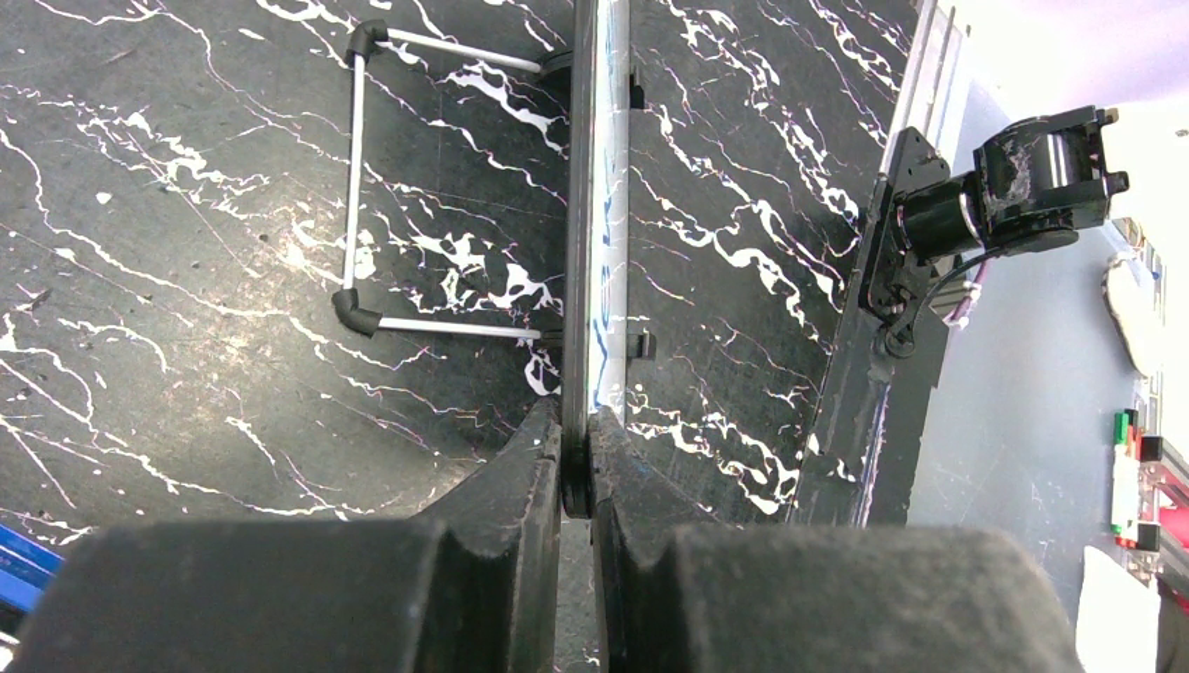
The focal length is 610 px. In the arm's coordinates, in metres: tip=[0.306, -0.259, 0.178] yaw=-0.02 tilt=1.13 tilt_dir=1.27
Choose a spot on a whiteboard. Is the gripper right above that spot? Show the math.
Whiteboard: pixel (596, 212)
Going straight down, the gripper lands at: (402, 430)
Gap right in the image ≈ -0.007 m, after correcting for the viewing angle (in raw pixels, the point is right of the landing spot)
Gap up in the image ≈ 0.044 m
Image right, in the arm's axes = (cos(yaw), sin(yaw)) = (cos(-0.02), sin(-0.02)) = (1.000, -0.020)
Image up, in the arm's axes = (-sin(yaw), cos(yaw)) = (0.020, 1.000)
Move = gap right × image right + gap up × image up = -0.007 × (1.000, -0.020) + 0.044 × (0.020, 1.000) = (-0.006, 0.044) m
New position = tip + move = (0.306, -0.259) + (-0.006, 0.044) = (0.300, -0.215) m
Distance to move = √((-0.006)² + 0.044²) = 0.044 m
Lined up (within 0.02 m)? 0.044 ≥ 0.02, so no
